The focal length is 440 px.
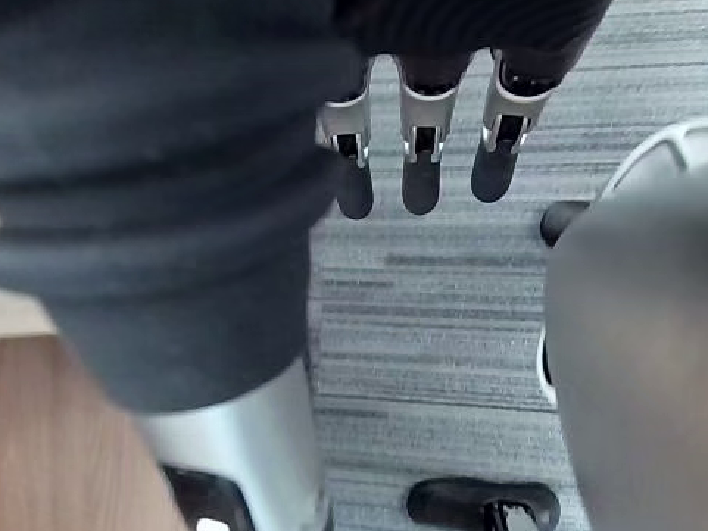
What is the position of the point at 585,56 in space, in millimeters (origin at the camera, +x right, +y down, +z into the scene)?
(278, -250, 557)

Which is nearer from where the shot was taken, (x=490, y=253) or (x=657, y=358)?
(x=657, y=358)

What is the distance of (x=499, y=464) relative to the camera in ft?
1.761

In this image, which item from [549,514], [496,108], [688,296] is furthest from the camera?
[549,514]

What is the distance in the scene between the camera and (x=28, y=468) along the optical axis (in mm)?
597

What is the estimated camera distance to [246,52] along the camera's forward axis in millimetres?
43

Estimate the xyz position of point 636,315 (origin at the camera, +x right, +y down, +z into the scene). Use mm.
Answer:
(79, 14, 122)

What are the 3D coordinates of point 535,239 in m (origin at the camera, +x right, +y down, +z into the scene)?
(0.224, -0.032, 0.553)

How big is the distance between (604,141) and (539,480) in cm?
42.0

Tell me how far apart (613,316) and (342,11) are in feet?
0.387

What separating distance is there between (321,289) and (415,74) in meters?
0.493

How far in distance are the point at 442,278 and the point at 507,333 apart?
107 millimetres

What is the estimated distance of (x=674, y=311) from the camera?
111mm

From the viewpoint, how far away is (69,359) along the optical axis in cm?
59.4

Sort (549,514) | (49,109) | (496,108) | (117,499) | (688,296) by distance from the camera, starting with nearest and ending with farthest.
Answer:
(49,109) → (688,296) → (496,108) → (549,514) → (117,499)

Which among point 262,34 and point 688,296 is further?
point 688,296

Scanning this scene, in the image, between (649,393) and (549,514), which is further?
(549,514)

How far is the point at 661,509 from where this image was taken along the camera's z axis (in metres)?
0.106

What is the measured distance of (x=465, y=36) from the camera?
70 millimetres

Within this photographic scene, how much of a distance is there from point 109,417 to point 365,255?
396 mm

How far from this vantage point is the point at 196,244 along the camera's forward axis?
44 millimetres

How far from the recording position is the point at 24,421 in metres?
0.604
